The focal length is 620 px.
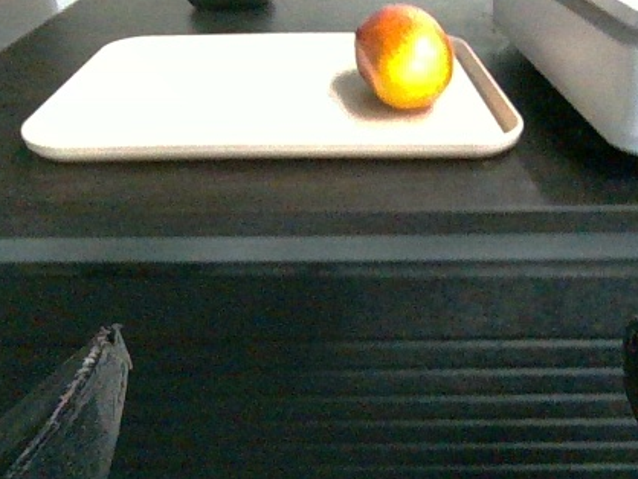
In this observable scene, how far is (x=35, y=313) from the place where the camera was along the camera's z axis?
1.134 ft

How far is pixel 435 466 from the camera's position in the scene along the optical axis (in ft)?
1.303

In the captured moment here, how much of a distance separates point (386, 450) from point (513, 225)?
169 millimetres

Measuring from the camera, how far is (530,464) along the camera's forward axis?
397 mm

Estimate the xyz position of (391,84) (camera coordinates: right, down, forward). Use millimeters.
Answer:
(46, -98, 382)

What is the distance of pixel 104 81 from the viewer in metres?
0.473

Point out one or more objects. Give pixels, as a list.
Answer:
- beige tray (196, 102)

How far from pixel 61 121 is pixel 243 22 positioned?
0.292 metres

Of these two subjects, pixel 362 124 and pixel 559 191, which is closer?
pixel 559 191

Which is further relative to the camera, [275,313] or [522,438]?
[522,438]

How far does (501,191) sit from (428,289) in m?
0.065

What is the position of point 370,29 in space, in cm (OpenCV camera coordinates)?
(3.5, -14.3, 41.1)

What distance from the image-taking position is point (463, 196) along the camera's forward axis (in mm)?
321

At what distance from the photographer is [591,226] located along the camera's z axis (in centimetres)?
31.1

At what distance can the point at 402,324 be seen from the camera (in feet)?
1.122

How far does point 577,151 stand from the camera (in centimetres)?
35.9

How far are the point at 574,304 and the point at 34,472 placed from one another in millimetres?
312
